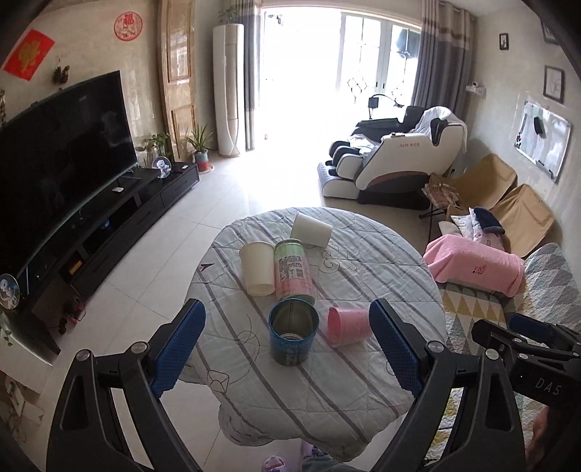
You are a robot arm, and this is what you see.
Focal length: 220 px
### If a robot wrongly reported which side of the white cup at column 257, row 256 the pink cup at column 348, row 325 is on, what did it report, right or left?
left

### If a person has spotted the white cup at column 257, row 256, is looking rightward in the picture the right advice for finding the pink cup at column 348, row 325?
yes

